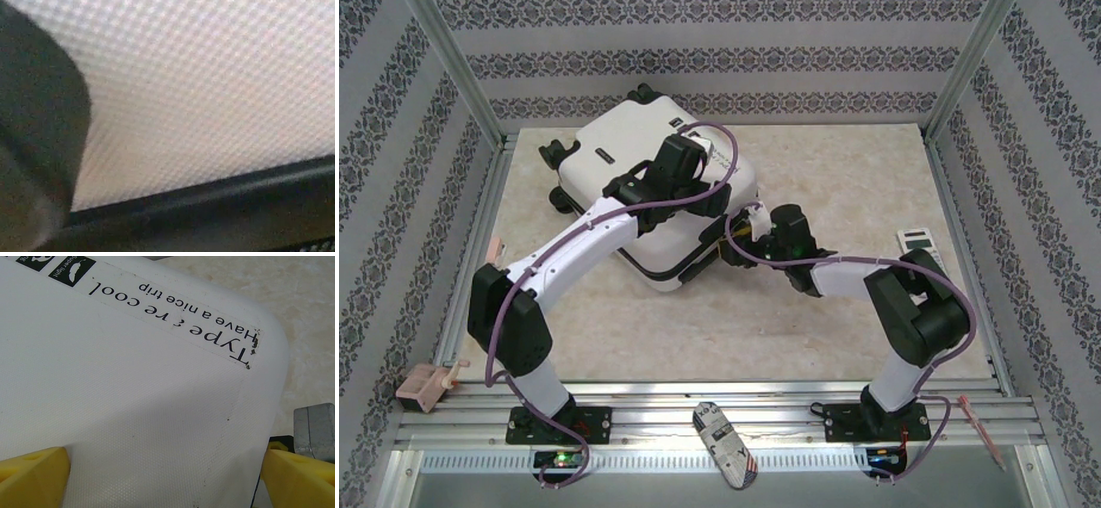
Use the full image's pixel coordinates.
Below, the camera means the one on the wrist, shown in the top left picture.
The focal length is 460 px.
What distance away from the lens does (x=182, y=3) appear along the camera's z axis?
50 millimetres

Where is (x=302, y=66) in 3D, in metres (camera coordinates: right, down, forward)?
(0.016, -0.007, 0.057)

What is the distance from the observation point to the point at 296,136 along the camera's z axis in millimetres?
65

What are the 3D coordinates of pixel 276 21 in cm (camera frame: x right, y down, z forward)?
(1.2, -1.1, 5.2)

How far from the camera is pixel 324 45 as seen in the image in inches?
2.14

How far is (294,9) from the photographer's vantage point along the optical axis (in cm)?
5.1

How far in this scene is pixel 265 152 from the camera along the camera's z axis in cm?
6.7

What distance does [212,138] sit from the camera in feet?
0.213

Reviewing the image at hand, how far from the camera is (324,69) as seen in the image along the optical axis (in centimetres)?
5.7

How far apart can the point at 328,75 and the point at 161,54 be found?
0.021 meters

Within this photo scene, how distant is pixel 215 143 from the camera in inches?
2.59

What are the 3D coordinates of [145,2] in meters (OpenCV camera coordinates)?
(-0.002, -0.013, 0.050)

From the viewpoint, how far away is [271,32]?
5.3 centimetres
